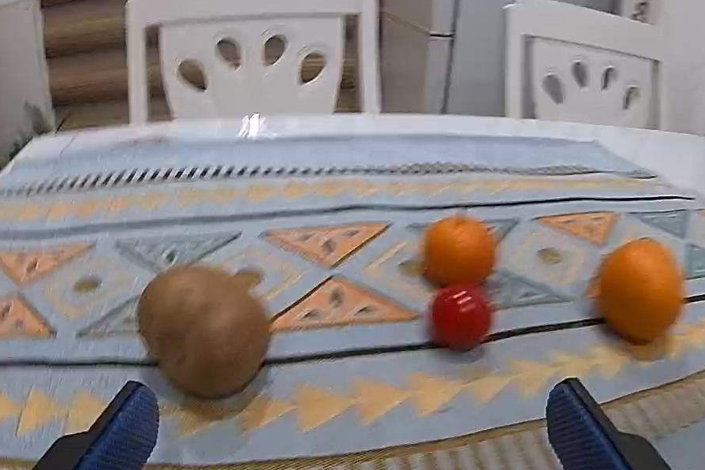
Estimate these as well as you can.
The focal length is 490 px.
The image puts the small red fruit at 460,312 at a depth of 23.3 centimeters.
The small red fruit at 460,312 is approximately 3.1 centimeters in width.
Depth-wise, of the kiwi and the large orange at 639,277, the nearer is the kiwi.
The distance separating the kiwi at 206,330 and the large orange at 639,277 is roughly 22.2 centimeters.
